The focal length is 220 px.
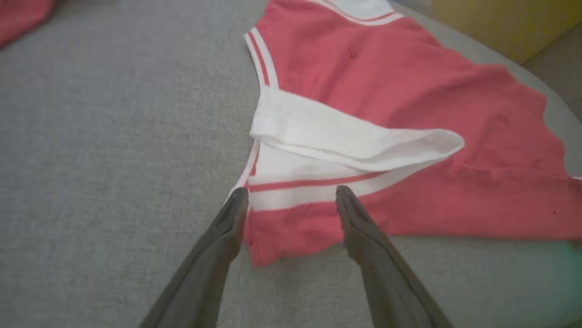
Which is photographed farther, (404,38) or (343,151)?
(404,38)

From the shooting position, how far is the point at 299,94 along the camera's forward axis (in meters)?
0.170

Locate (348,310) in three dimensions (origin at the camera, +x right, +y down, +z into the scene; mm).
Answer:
(37, 88, 141)

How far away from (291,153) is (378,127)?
0.236 ft

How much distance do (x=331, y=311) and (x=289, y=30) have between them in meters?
0.216

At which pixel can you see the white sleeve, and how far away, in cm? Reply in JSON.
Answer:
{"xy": [346, 141], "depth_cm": 15.5}

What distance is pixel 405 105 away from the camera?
192mm

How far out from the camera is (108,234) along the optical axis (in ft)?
0.366

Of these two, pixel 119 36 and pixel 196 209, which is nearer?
pixel 196 209

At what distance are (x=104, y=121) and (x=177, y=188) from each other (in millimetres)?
59

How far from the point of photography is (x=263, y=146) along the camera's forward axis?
0.476 ft

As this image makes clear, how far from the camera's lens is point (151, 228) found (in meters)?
0.118

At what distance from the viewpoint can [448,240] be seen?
0.583 feet

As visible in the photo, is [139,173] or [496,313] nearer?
[139,173]

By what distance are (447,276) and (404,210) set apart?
6.6cm

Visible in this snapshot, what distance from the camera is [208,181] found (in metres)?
0.134

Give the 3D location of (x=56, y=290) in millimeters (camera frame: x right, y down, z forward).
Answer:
(-113, 56, 99)

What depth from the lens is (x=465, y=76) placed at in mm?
231
